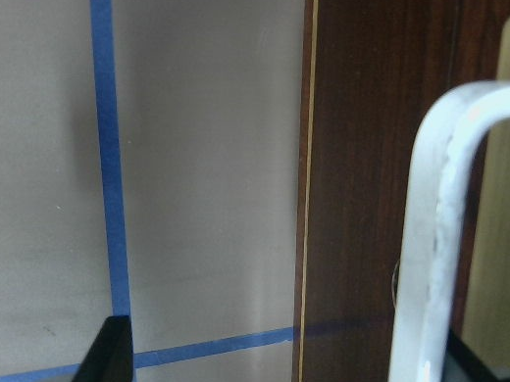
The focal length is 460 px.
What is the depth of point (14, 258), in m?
0.249
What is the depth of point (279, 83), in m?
0.262
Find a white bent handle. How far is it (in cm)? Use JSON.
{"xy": [456, 123], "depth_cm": 12.3}
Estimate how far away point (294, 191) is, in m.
0.286
